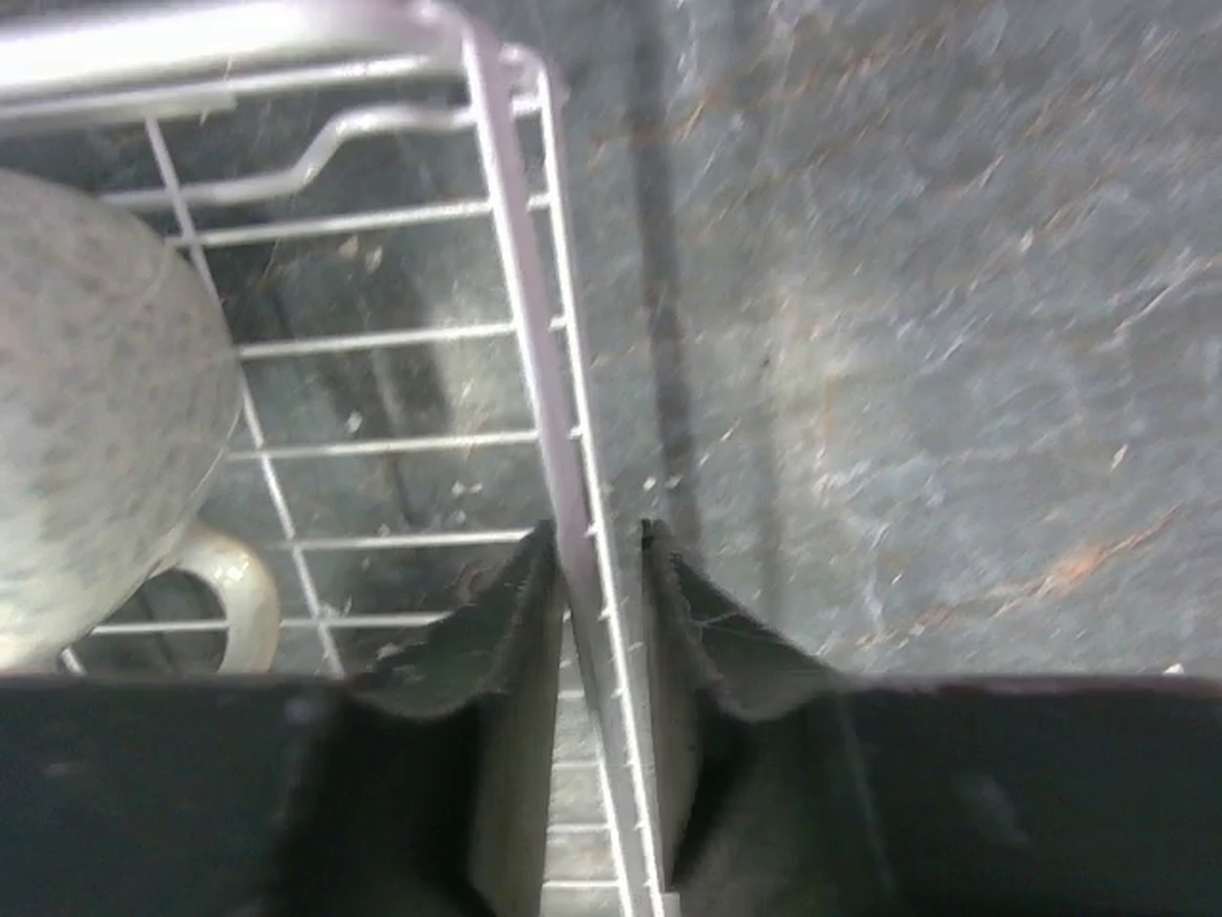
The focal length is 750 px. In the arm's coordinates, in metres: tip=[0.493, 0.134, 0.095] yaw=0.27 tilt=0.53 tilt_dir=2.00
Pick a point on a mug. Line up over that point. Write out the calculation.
Mug: at (121, 377)
Spot straight below the gripper: (627, 421)
Offset right in the picture ≈ -0.083 m
Offset up in the picture ≈ 0.037 m
Picture right, in the arm's axes = (cos(yaw), sin(yaw)) = (cos(0.27), sin(0.27)) = (0.964, 0.267)
Picture up, in the arm's axes = (-sin(yaw), cos(yaw)) = (-0.267, 0.964)
Move = offset right × picture right + offset up × picture up = -0.083 × (0.964, 0.267) + 0.037 × (-0.267, 0.964) = (-0.090, 0.014) m
Goal = tip + move = (0.493, 0.134) + (-0.090, 0.014) = (0.403, 0.148) m
Length of the move = √((-0.090)² + 0.014²) = 0.091 m
Lined up already (within 0.02 m)? 0.091 ≥ 0.02, so no
